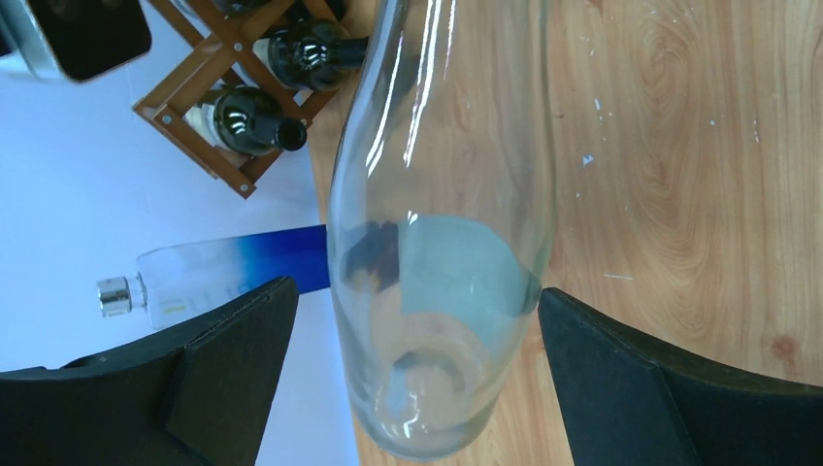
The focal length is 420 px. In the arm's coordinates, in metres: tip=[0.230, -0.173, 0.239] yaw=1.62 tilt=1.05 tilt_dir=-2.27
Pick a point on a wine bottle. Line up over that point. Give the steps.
Wine bottle: at (238, 118)
Spot straight below the gripper: (681, 221)
Error right in the image ≈ -0.356 m
Error up in the image ≈ 0.068 m
Image right, in the arm's axes = (cos(yaw), sin(yaw)) = (cos(1.62), sin(1.62)) = (-0.049, 0.999)
Image up, in the arm's axes = (-sin(yaw), cos(yaw)) = (-0.999, -0.049)
Move = error right × image right + error up × image up = -0.356 × (-0.049, 0.999) + 0.068 × (-0.999, -0.049) = (-0.050, -0.359) m
Target = tip + move = (0.230, -0.173) + (-0.050, -0.359) = (0.180, -0.532) m
Distance to move = √((-0.050)² + (-0.359)²) = 0.362 m
Lined up before moving (within 0.02 m)? 0.362 ≥ 0.02, so no
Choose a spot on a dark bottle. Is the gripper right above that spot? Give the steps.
Dark bottle: at (310, 53)
Spot straight below the gripper: (681, 221)
Error right in the image ≈ -0.333 m
Error up in the image ≈ 0.136 m
Image right, in the arm's axes = (cos(yaw), sin(yaw)) = (cos(1.62), sin(1.62)) = (-0.049, 0.999)
Image up, in the arm's axes = (-sin(yaw), cos(yaw)) = (-0.999, -0.049)
Move = error right × image right + error up × image up = -0.333 × (-0.049, 0.999) + 0.136 × (-0.999, -0.049) = (-0.120, -0.339) m
Target = tip + move = (0.230, -0.173) + (-0.120, -0.339) = (0.110, -0.512) m
Distance to move = √((-0.120)² + (-0.339)²) = 0.360 m
Lined up (within 0.02 m)? 0.360 ≥ 0.02, so no
